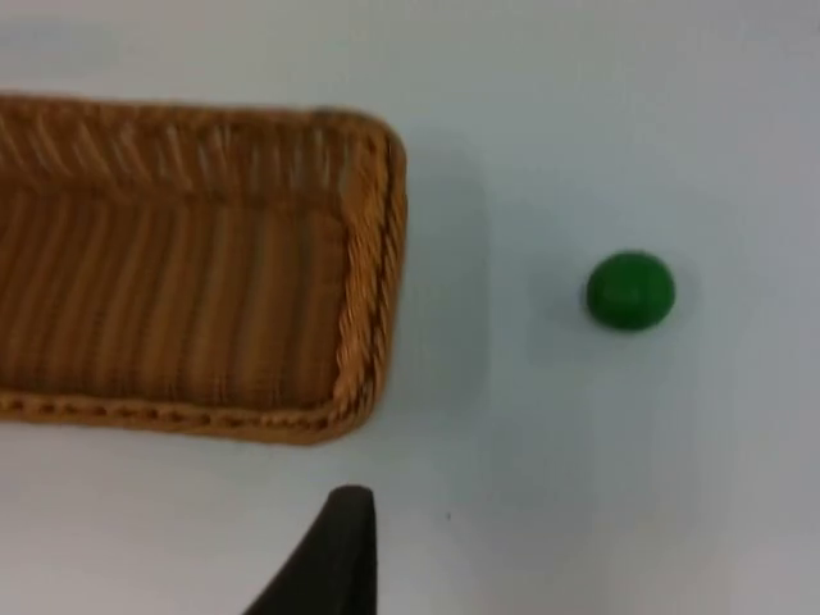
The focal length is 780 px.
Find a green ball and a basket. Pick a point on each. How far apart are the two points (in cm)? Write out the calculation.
Green ball: at (631, 288), depth ≈ 39.0 cm
Basket: at (200, 256), depth ≈ 43.5 cm
Gap across the image ≈ 22.7 cm
Depth gap = 43.5 − 39.0 = 4.5 cm
Distance = √(gap across the image² + depth gap²) = √(22.7² + 4.5²) = 23.1 cm
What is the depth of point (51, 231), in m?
0.448
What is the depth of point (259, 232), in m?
0.441
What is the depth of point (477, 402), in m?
0.406
